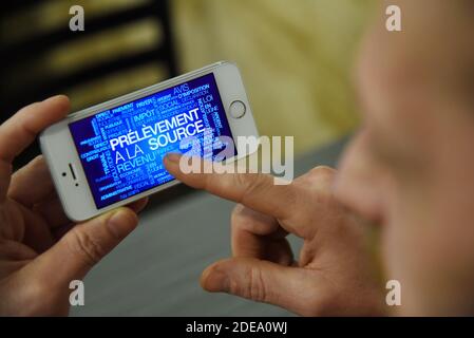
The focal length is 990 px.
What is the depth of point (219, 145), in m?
0.594
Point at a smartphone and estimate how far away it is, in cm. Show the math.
Location: (143, 137)
Opposite edges: (54, 180), (244, 93)
Apparent size = sqrt((244 - 54)^2 + (180 - 93)^2) = 209 px
True size ≈ 12.3 cm
Depth = focal length * true size / apparent size = 990 * 12.3 / 209 = 58.3 cm
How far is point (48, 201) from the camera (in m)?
0.628
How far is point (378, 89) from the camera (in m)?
0.424
